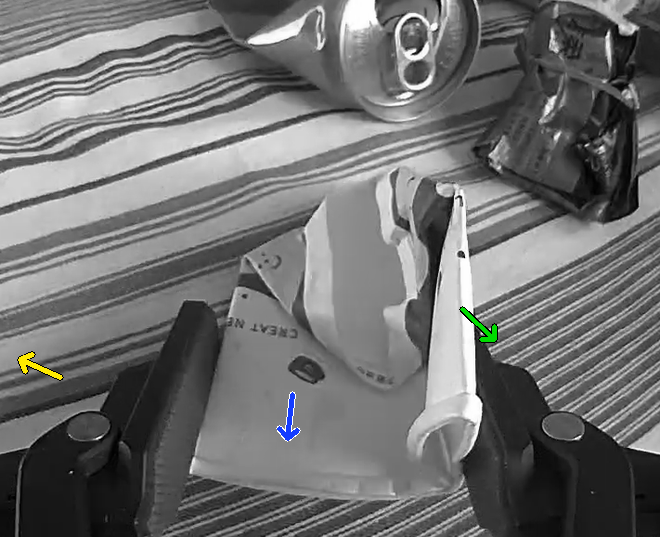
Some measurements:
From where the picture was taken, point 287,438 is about 10.3 centimetres away.
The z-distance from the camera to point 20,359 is 11.5 centimetres.
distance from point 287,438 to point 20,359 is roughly 6.3 centimetres
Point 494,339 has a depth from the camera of 13.3 centimetres.
